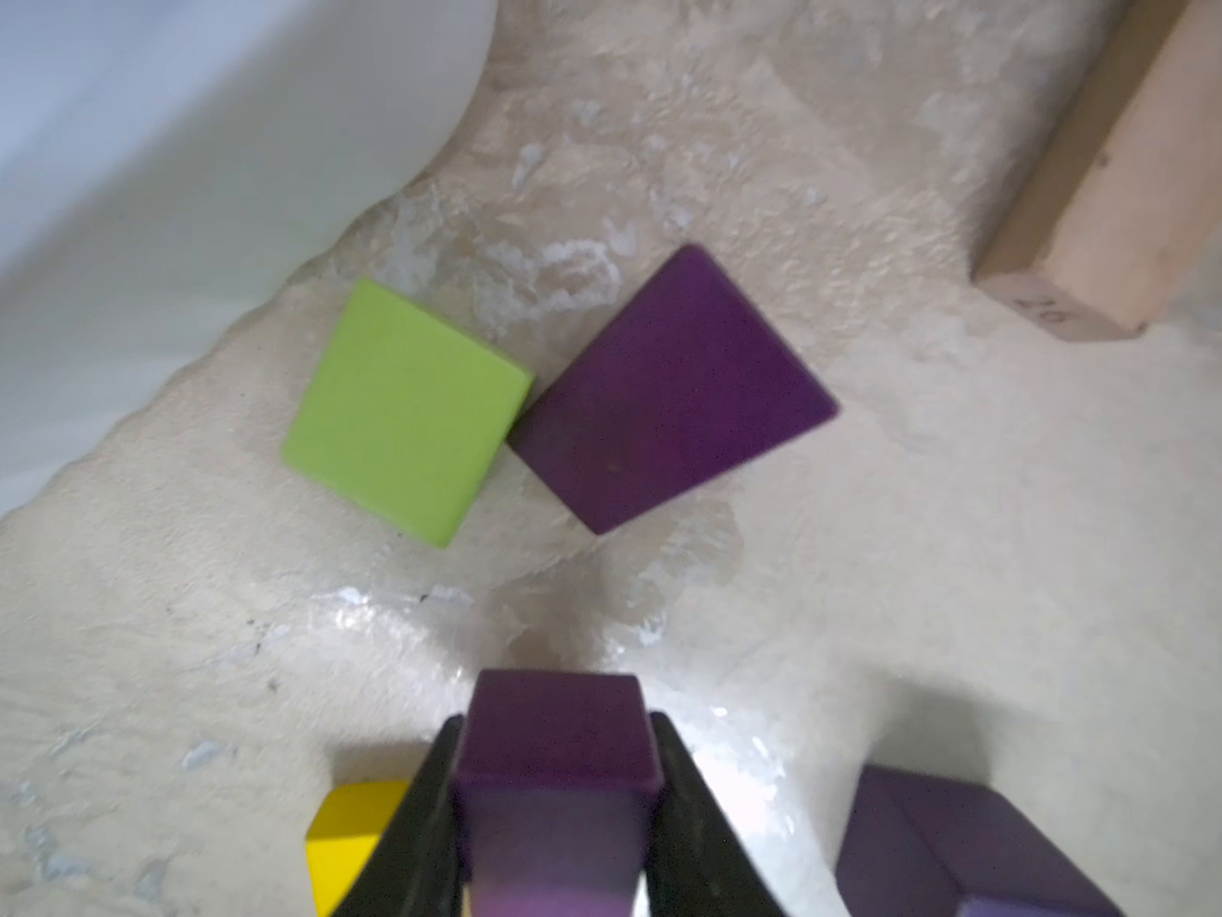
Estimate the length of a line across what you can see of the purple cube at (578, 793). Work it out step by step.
Actual span ~ 2.8 cm
Opposite edges: (454, 793), (660, 793)
Span in the image = 660 - 454 = 206 px
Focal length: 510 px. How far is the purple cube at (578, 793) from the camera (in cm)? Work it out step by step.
Depth = focal length * actual span / span in the image = 510 * 2.8 / 206 = 6.9 cm
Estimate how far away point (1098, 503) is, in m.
0.108
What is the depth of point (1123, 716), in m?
0.114
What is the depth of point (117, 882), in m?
0.124
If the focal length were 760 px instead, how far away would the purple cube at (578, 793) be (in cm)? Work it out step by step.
Depth = focal length * actual span / span in the image = 760 * 2.8 / 206 = 10.3 cm
